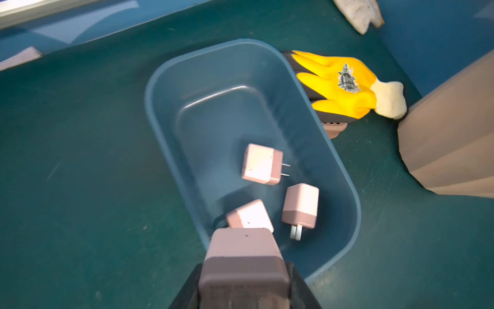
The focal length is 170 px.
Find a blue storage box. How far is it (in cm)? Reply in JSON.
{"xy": [227, 99], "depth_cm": 23.8}
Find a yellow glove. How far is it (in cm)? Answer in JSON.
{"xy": [345, 90], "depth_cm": 24.0}
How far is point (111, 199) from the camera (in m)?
0.198
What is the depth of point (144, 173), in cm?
20.9
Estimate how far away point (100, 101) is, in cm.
21.5
